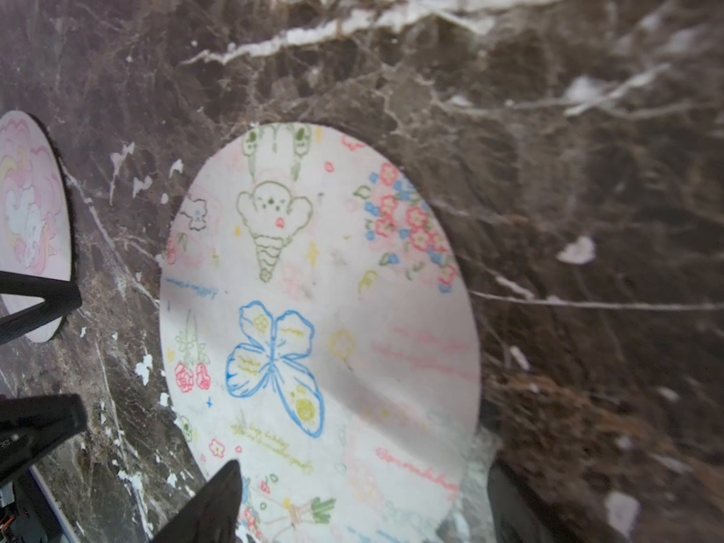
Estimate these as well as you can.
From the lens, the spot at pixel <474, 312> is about 9.7 cm away.
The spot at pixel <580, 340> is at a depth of 8.5 cm.
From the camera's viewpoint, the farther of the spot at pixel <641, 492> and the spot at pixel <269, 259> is the spot at pixel <269, 259>.
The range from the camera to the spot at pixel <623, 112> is 7.7 cm.
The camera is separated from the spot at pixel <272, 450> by 14.5 cm.
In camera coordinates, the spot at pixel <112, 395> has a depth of 21.3 cm.
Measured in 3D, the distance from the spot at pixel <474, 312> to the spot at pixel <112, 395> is 25.1 cm.
